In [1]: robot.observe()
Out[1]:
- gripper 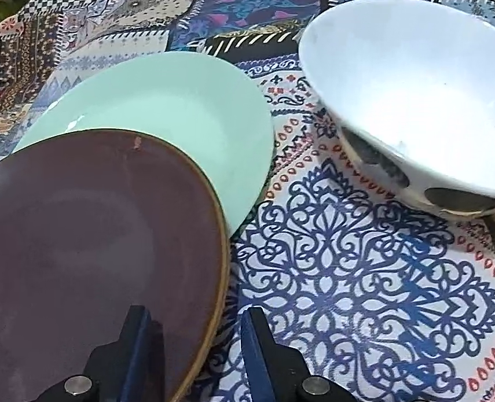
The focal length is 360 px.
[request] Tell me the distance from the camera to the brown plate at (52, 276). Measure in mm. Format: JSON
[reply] {"value_mm": 143}
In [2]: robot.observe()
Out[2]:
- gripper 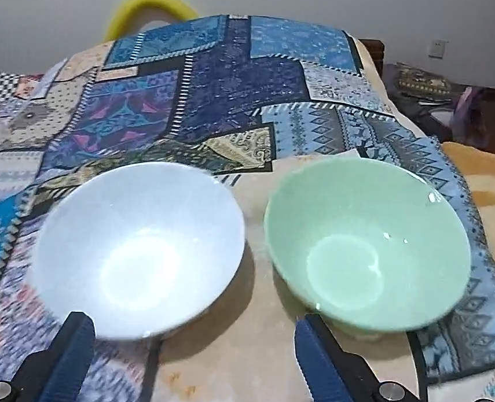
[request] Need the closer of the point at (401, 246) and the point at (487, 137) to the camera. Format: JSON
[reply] {"value": "point at (401, 246)"}
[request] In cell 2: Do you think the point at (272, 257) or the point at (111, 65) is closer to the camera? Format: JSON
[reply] {"value": "point at (272, 257)"}
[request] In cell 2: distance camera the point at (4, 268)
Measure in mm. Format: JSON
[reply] {"value_mm": 269}
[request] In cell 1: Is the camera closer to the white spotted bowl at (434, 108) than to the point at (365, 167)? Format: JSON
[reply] {"value": false}
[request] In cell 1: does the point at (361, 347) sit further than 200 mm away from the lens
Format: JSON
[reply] {"value": false}
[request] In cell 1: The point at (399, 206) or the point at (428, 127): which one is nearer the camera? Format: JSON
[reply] {"value": "point at (399, 206)"}
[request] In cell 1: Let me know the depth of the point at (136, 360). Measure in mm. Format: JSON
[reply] {"value_mm": 82}
